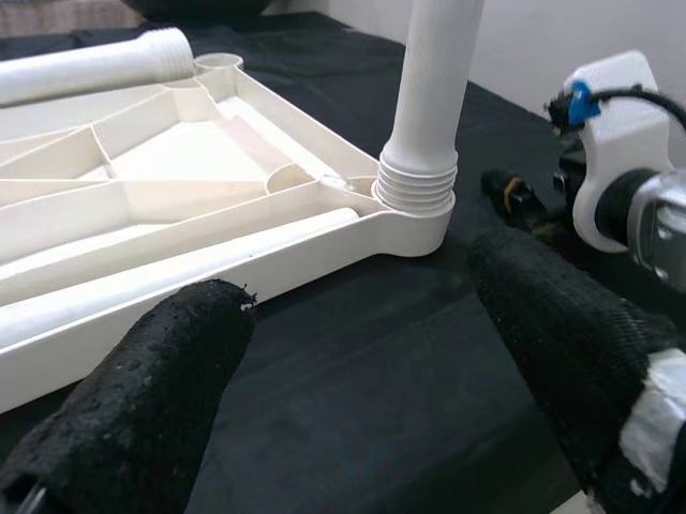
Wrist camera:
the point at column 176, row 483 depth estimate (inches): 3
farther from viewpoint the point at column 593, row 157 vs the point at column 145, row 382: point at column 593, row 157
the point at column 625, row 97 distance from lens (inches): 8
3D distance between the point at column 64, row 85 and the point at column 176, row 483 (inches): 16
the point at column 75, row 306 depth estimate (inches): 7
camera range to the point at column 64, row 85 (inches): 14
